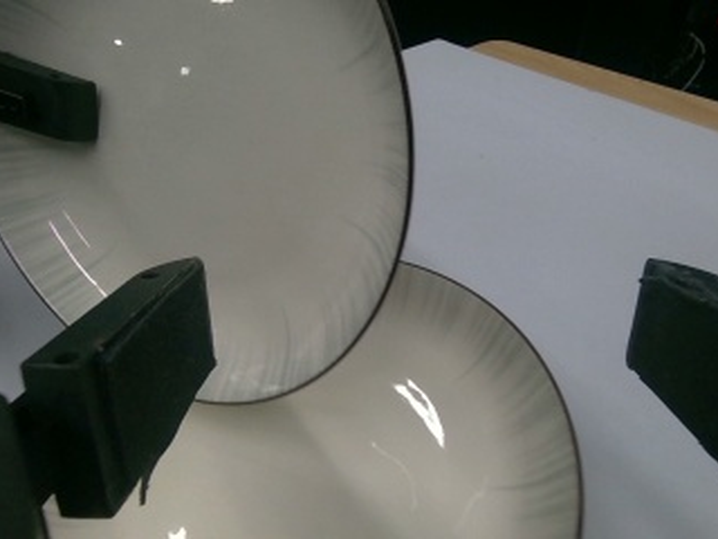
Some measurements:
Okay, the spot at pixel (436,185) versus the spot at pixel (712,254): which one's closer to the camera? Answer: the spot at pixel (712,254)
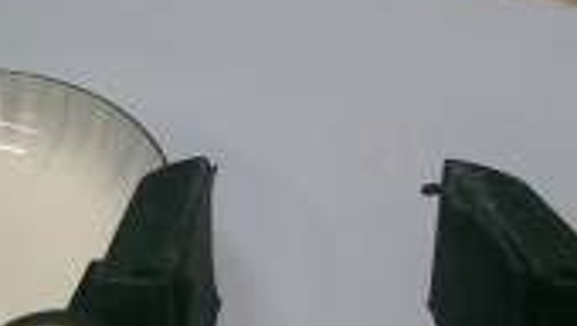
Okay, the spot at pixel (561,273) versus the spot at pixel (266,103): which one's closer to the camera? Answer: the spot at pixel (561,273)
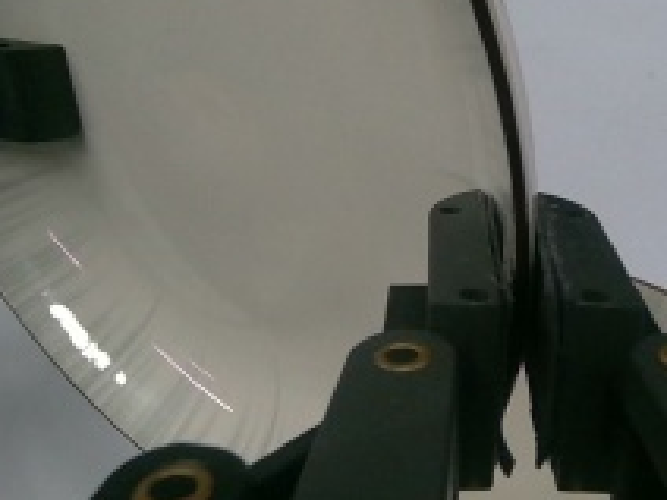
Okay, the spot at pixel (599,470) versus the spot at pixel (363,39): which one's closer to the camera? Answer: the spot at pixel (599,470)
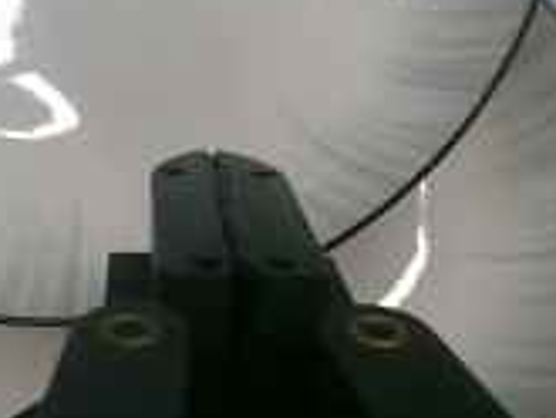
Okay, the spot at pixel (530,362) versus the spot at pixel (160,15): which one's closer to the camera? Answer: the spot at pixel (530,362)
